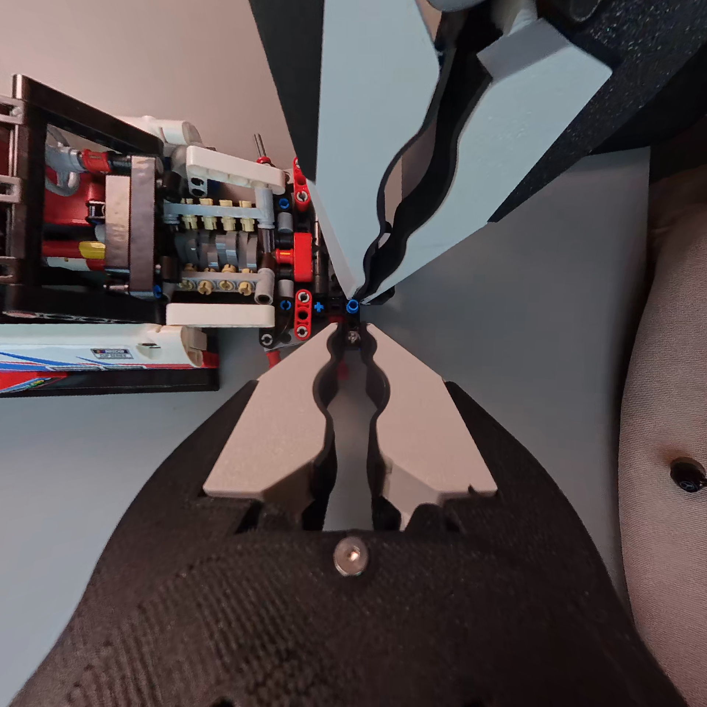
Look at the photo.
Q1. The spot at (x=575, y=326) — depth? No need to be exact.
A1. 19 centimetres.

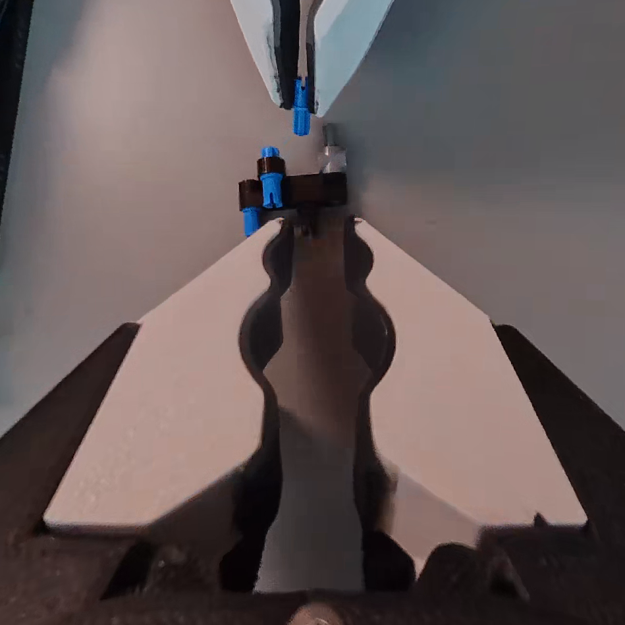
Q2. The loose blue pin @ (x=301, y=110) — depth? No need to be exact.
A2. 14 centimetres.

